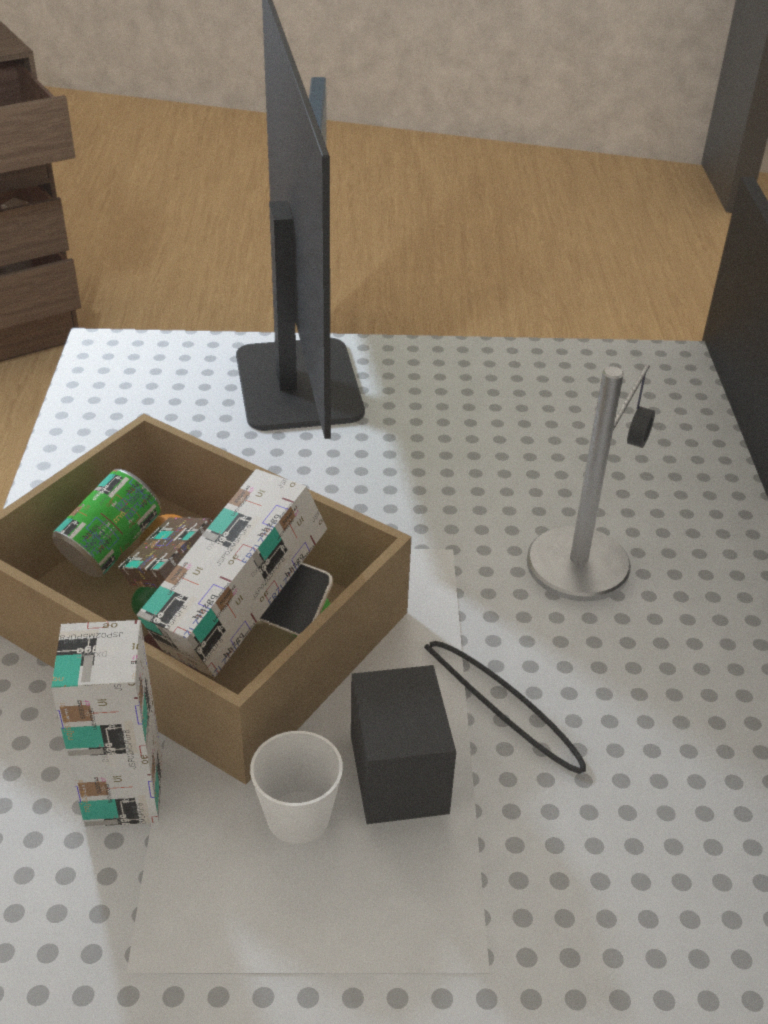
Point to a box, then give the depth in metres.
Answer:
[108, 722], 1.035 metres

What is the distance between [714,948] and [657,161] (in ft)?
11.333

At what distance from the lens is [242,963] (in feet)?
3.377

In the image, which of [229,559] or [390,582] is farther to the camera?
[390,582]

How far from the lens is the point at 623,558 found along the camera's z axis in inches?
56.36

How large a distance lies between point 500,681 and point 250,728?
0.983ft

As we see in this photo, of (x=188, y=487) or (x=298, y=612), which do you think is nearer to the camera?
(x=298, y=612)

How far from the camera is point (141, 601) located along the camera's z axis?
131.5 cm

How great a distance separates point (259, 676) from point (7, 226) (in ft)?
6.266

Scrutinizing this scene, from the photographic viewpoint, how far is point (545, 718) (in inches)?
48.95

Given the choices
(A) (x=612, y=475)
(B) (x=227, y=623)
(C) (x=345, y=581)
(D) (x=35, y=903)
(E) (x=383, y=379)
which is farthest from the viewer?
(E) (x=383, y=379)

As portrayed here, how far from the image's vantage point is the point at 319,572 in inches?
49.31

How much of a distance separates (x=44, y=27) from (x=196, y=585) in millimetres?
3769

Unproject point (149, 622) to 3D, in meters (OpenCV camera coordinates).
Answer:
(-0.235, 0.111, 1.162)

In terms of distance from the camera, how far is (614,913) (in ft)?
3.535

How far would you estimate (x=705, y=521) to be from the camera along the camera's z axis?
4.958 ft

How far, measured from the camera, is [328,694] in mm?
1264

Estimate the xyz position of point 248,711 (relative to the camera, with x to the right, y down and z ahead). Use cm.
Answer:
(-13.0, 19.2, 111.7)
